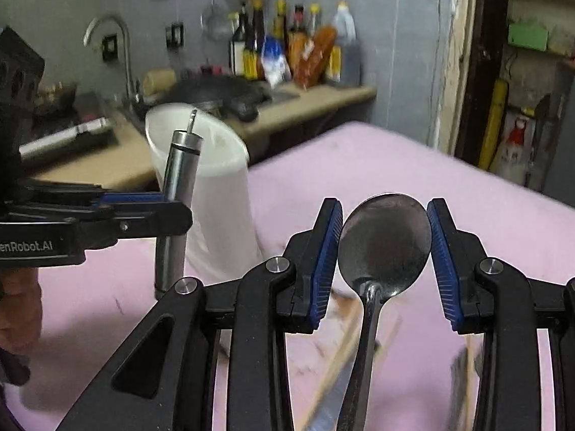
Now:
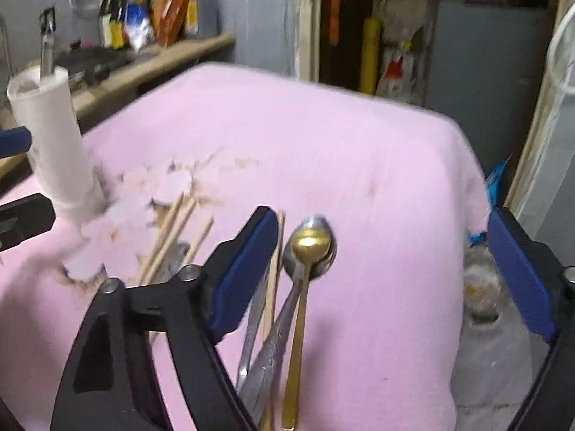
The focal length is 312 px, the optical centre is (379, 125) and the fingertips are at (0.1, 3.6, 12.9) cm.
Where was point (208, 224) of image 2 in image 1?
[396, 323]
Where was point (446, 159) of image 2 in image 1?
out of view
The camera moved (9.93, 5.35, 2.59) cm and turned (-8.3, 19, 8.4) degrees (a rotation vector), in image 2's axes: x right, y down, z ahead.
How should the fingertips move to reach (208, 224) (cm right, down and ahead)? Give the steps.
In image 1: (396, 323)
Lens distortion: too large to triangulate
Depth ≈ 21.9 cm
Right of the camera ≈ -14.1 cm
Down from the camera ≈ 8.2 cm
From the fingertips = (right, down, depth) − fingertips = (-14.1, 8.2, 21.9) − (0.1, 3.6, 12.9) = (-14.2, 4.6, 9.0) cm
Would the fingertips close on that exact spot? no
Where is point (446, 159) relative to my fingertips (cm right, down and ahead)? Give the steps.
In image 1: out of view, so can't triangulate
Depth ≈ 34.3 cm
Right of the camera = (x − centre x) × depth / focal length = (446 − 379) × 34.3 / 312 = 7.4 cm
Down from the camera = (y − centre y) × depth / focal length = (159 − 125) × 34.3 / 312 = 3.7 cm
From the fingertips = (right, down, depth) − fingertips = (7.4, 3.7, 34.3) − (0.1, 3.6, 12.9) = (7.3, 0.1, 21.4) cm
Would the fingertips close on that exact spot? no
